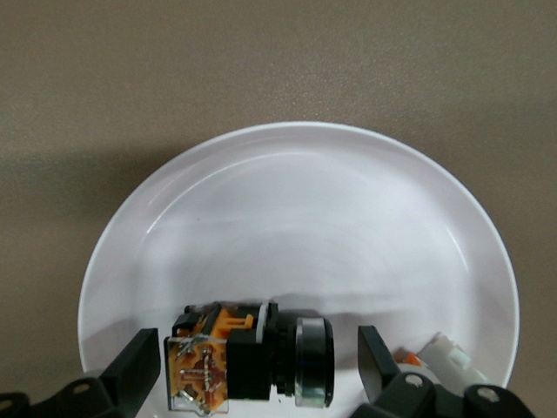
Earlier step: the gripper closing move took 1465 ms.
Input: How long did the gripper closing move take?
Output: 1465 ms
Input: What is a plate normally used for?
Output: A plate is normally used for holding or serving food.
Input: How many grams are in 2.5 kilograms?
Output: There are 2500 grams in 2.5 kilograms.
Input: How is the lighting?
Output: Rather dim, with soft shadows
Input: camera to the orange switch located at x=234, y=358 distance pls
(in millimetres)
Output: About 130 millimeters from the camera.
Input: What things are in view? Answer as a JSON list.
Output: ["white plate", "black and orange switch-like component", "partly hidden white and orange object", "black gripper jaws", "brownish-grey surface"]
